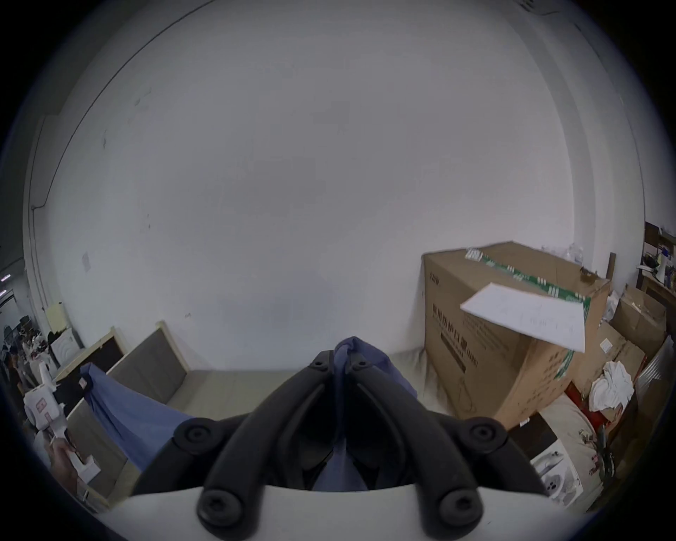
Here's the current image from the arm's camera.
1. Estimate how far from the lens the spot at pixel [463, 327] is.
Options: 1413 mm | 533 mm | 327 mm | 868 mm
533 mm
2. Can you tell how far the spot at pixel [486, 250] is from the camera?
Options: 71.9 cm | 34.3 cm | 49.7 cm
71.9 cm
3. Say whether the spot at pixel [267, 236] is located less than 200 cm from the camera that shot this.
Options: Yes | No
Yes
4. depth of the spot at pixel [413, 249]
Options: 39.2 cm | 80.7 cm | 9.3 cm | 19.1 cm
80.7 cm
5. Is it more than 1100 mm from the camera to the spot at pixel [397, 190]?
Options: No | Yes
No
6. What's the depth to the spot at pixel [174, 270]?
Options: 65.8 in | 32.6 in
32.6 in
